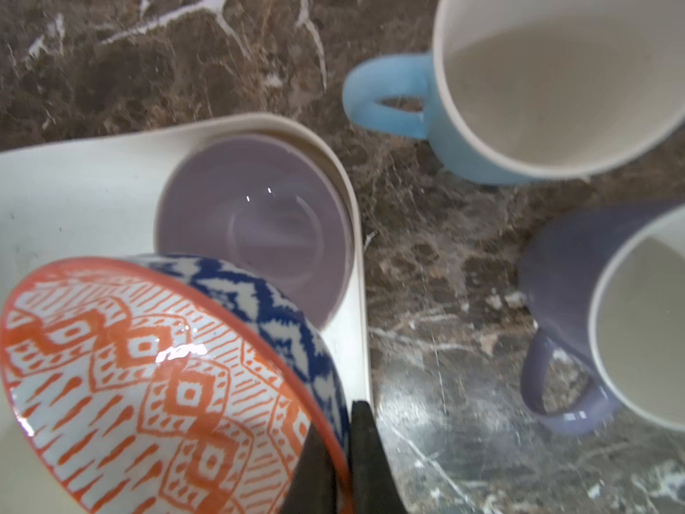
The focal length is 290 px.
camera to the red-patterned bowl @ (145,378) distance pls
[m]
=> About 0.125 metres.
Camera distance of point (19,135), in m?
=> It's 0.249 metres away.
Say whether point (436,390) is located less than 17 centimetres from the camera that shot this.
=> No
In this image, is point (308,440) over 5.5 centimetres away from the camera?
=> Yes
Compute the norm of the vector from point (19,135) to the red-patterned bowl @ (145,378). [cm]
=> I'd say 27.4 centimetres.
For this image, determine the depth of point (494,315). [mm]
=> Maybe 204 millimetres.
